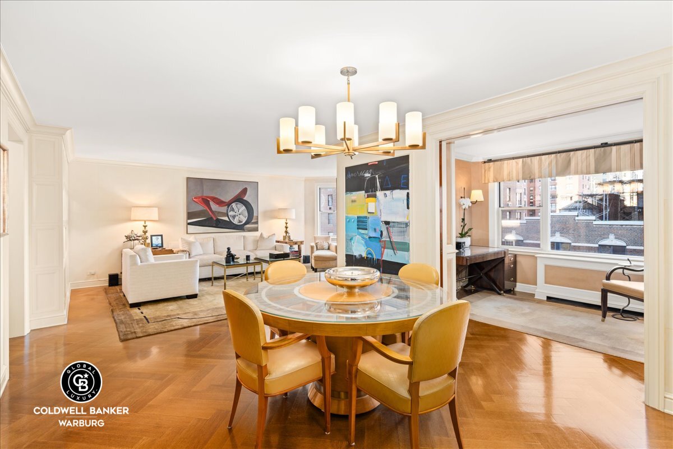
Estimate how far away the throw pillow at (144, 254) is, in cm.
485.9
